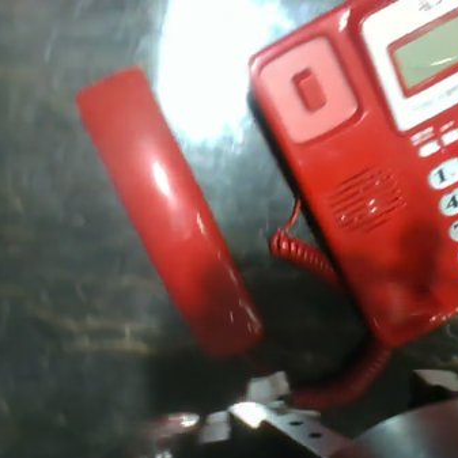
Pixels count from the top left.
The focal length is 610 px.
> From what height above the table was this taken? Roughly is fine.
approx. 416 mm
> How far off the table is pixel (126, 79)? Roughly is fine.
approx. 29 mm
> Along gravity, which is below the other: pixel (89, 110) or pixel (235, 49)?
pixel (235, 49)
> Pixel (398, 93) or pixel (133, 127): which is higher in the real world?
pixel (398, 93)
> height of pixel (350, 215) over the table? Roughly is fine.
approx. 53 mm
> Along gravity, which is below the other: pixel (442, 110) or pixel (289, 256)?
pixel (289, 256)
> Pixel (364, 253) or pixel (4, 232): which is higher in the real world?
pixel (364, 253)
